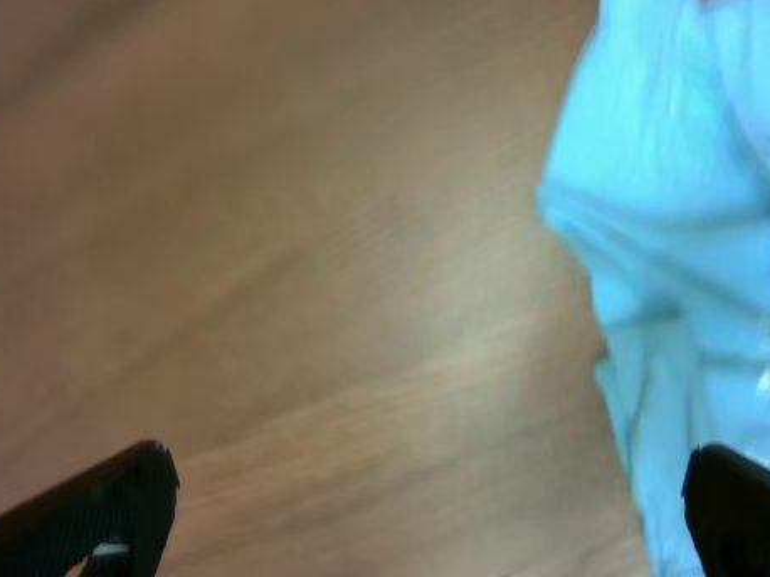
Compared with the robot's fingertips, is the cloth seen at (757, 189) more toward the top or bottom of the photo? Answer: top
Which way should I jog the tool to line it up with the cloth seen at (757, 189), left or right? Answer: right
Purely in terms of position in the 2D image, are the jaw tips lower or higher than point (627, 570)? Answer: higher
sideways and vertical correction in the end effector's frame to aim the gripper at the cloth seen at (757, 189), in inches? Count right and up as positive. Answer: [8.4, -1.0]
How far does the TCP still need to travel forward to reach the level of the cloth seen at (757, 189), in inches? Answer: 10.8
